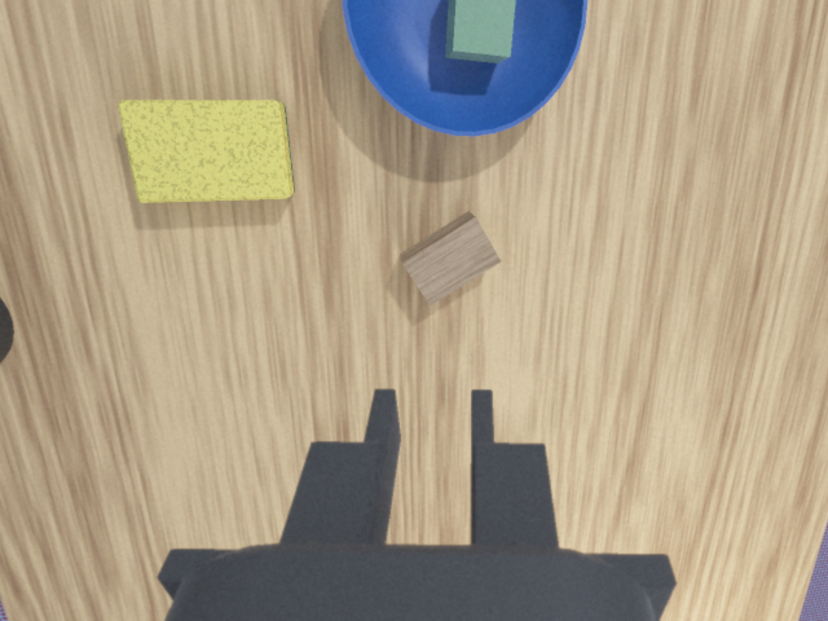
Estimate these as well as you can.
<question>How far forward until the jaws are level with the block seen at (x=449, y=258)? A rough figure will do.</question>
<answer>250mm forward.</answer>
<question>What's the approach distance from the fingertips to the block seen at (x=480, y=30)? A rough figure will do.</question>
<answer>Roughly 287mm ahead of the tips.</answer>
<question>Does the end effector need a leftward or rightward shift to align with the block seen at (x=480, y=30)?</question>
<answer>Going by the photo, right.</answer>
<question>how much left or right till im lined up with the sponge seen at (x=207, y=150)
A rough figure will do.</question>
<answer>Probably 166mm to the left.</answer>
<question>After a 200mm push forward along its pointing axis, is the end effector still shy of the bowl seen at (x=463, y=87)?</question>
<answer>Yes.</answer>
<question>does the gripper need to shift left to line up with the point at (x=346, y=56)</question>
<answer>Yes.</answer>
